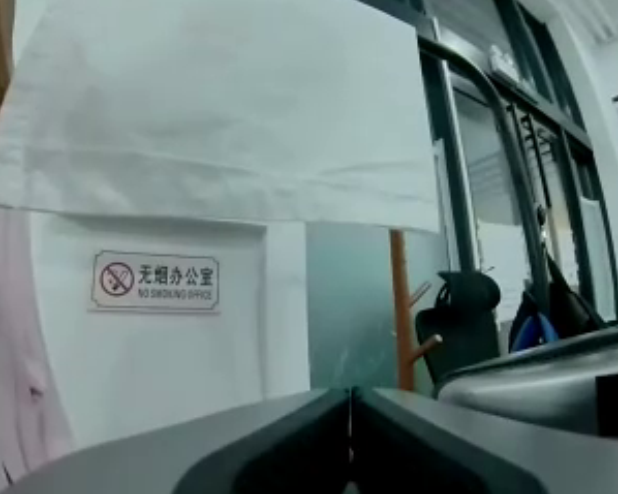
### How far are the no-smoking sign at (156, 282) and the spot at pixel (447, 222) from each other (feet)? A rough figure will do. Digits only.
4

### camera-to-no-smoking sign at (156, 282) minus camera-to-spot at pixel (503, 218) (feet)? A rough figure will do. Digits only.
-3

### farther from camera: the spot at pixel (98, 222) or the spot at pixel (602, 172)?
spot at pixel (602, 172)

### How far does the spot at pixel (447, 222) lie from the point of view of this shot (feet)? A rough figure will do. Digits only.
5

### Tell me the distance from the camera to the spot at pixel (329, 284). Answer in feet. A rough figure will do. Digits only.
4

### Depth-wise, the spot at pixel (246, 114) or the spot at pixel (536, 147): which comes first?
spot at pixel (246, 114)

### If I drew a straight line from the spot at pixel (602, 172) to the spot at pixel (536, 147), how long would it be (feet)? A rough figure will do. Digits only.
6

